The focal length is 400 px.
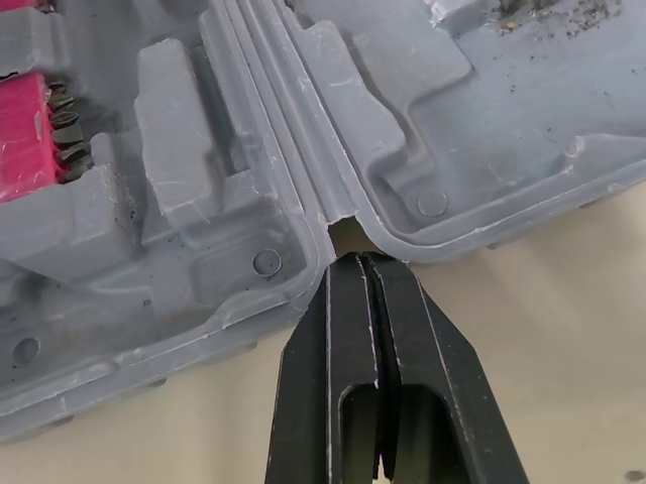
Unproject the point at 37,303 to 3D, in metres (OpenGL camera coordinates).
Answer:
(-0.082, -0.017, -0.113)

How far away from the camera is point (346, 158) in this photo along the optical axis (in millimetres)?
97

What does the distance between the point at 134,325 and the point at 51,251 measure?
2.8 cm

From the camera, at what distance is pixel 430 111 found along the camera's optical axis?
0.11 meters

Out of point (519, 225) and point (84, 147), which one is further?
point (84, 147)

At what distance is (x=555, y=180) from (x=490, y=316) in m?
0.04

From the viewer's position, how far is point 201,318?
0.347 feet

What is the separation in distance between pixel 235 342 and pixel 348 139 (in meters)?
0.06

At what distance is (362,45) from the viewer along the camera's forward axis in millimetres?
117

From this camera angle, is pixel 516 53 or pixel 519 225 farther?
pixel 516 53

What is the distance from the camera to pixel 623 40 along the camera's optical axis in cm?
10.9

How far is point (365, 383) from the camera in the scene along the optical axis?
0.188 ft

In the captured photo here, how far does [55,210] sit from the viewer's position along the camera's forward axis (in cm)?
10.2

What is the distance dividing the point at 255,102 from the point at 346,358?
7.5 centimetres

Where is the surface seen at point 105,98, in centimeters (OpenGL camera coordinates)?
(-7.2, 4.8, -13.0)

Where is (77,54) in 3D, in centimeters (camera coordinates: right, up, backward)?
(-8.2, 6.3, -13.1)

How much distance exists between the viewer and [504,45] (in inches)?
4.51

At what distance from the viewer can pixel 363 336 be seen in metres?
0.06

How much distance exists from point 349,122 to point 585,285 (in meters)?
0.08

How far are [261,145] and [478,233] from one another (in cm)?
5.8

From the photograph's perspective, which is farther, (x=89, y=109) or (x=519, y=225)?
(x=89, y=109)
